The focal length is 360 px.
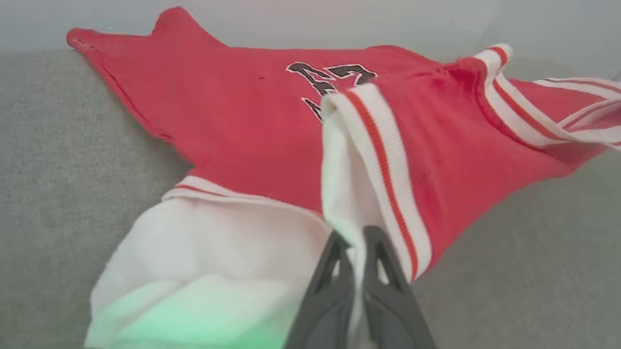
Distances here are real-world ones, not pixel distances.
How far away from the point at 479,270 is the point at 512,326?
0.038 meters

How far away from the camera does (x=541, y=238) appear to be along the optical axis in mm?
262

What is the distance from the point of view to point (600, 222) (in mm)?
295

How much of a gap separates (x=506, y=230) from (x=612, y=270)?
0.339ft

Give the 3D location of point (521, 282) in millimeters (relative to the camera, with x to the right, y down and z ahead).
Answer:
(144, 75, 230)

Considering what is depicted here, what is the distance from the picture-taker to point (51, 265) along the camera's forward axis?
0.190 m

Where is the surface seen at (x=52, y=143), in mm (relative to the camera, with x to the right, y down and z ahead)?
(-155, -19, 240)

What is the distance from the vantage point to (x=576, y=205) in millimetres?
302

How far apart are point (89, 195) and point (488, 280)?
247mm

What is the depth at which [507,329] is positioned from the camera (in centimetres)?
20.7

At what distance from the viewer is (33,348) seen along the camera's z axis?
0.545 ft

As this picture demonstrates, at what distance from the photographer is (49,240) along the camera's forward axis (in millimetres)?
199

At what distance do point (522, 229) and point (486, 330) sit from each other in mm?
98

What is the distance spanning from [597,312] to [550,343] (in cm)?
6.0

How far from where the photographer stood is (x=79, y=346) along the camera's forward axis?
0.556ft

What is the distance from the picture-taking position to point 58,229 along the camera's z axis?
20.3cm

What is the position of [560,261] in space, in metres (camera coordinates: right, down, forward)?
(0.190, 0.067, 0.252)
